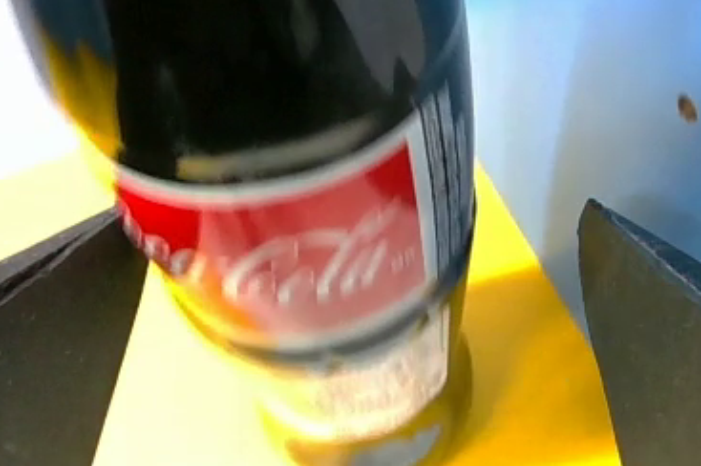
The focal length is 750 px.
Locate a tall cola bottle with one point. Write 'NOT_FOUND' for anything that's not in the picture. column 277, row 58
